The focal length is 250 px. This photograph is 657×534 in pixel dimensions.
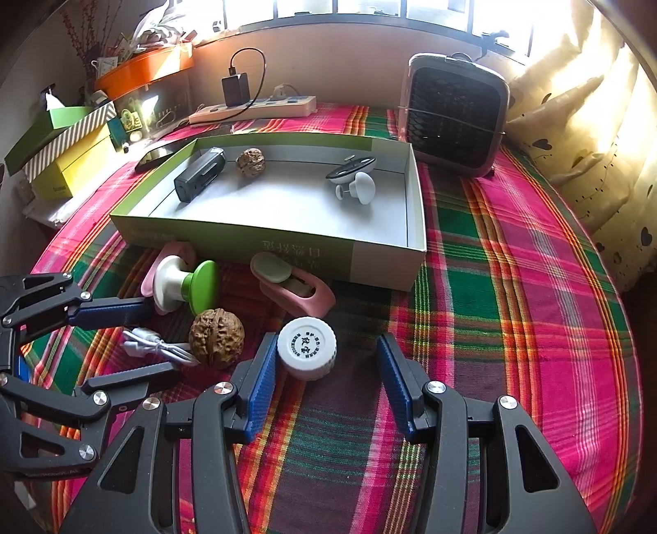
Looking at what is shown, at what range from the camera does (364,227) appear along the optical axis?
0.589 ft

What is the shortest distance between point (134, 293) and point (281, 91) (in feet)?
1.408

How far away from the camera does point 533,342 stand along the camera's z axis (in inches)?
4.69

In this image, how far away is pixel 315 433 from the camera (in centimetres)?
9.9

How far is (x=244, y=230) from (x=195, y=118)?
441 mm

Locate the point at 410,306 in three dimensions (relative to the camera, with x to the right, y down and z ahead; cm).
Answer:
(4.9, 1.8, 14.0)

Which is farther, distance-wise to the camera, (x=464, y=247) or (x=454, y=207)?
(x=454, y=207)

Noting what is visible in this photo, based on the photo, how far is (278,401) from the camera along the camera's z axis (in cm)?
10.8

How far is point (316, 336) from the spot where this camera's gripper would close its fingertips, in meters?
0.022

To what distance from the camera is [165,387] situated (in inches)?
4.01

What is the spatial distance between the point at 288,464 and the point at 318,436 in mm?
20

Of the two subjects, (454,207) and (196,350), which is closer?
(196,350)

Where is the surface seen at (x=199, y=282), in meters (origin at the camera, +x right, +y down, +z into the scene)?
(-0.065, 0.004, 0.119)

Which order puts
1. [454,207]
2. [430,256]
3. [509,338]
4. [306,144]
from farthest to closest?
[306,144], [454,207], [430,256], [509,338]

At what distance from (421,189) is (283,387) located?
20.5 centimetres

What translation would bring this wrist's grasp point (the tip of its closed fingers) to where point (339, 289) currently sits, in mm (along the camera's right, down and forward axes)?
(6, -28, 19)

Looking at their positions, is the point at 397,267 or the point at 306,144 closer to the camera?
the point at 397,267

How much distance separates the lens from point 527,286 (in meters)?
0.147

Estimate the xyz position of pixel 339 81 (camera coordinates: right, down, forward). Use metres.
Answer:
(0.027, -0.410, 0.421)

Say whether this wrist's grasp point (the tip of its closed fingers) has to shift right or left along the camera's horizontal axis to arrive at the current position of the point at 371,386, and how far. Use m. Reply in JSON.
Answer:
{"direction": "right", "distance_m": 0.021}

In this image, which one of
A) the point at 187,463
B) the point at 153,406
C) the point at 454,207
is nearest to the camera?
the point at 153,406

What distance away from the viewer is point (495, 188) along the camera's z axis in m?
0.234

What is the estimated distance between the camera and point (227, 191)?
214mm

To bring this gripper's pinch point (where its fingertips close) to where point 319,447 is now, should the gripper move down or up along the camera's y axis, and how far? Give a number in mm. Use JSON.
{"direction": "down", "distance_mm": 41}

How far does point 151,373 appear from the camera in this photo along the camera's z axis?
9.3cm

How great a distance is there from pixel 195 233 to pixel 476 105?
27.0 cm

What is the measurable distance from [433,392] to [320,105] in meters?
0.520
